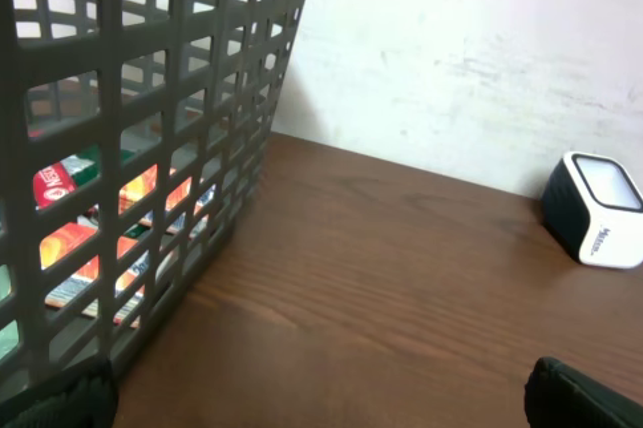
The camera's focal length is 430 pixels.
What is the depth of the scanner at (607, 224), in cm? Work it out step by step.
Real size ≈ 14.2 cm
Edges: (556, 164), (640, 263)
Apparent size = √((640 - 556)² + (263 - 164)²) = 130 px
Depth = focal length × real size / apparent size = 430 × 14.2 / 130 = 47.0 cm
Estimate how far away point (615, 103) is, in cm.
51.6
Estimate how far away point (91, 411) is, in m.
0.09
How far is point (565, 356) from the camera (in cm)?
35.0
